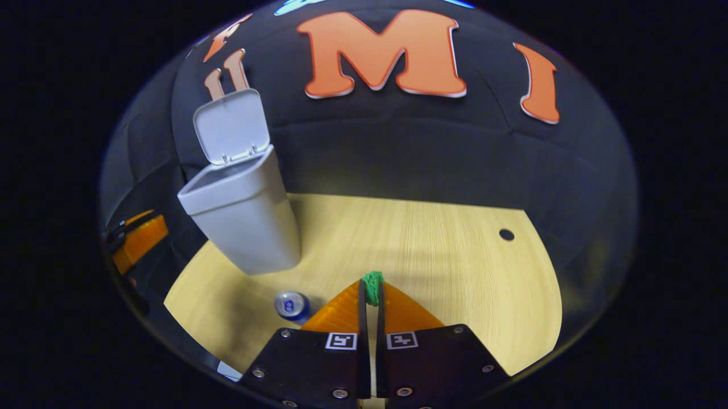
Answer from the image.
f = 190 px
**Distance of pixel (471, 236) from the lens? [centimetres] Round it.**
Depth: 48 cm.

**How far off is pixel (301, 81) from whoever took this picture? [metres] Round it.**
It's about 0.31 m away.

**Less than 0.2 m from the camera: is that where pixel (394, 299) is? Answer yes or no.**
Yes.

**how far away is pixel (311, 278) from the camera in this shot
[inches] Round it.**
Close to 17 in.

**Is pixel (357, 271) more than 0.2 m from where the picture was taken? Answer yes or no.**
Yes.

